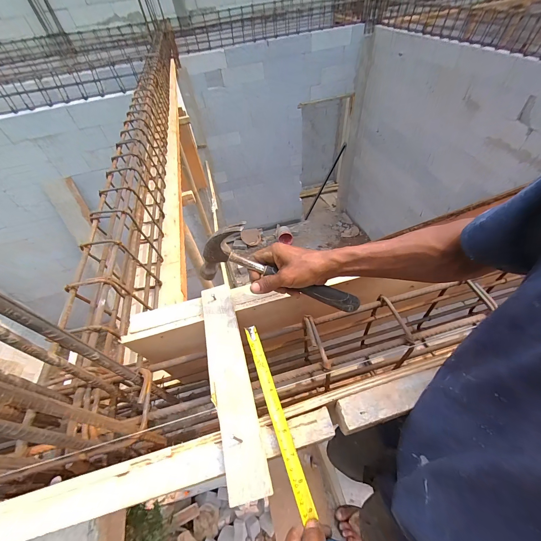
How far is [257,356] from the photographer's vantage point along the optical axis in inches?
14.82

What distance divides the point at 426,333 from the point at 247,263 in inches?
12.98

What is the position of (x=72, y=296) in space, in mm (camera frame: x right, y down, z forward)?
(-443, 58, 567)

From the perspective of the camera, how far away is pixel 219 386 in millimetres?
355

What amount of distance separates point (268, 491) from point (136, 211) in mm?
1030

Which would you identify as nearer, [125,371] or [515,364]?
[515,364]

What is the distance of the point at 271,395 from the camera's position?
1.126 feet

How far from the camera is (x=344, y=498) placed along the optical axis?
94.6 centimetres

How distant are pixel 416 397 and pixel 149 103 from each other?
184.9 cm

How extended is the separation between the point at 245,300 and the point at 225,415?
0.589 feet

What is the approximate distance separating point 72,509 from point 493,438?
1.495 feet

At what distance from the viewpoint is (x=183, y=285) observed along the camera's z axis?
0.890 m

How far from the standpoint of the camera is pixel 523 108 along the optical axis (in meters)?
1.856

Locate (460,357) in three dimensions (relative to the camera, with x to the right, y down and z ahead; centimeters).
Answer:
(22.0, 10.1, 29.5)

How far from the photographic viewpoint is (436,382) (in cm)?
31.7

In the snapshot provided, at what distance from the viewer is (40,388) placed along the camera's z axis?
381 millimetres

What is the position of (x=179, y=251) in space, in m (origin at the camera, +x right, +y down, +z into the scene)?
(-0.346, -0.074, 0.963)

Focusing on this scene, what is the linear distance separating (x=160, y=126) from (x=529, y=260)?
5.823 ft

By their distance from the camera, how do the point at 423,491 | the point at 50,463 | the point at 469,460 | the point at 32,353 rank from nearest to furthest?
1. the point at 469,460
2. the point at 423,491
3. the point at 32,353
4. the point at 50,463

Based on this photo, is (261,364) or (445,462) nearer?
(445,462)

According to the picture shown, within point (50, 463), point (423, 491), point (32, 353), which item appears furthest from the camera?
point (50, 463)

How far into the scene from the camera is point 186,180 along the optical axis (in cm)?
221.4
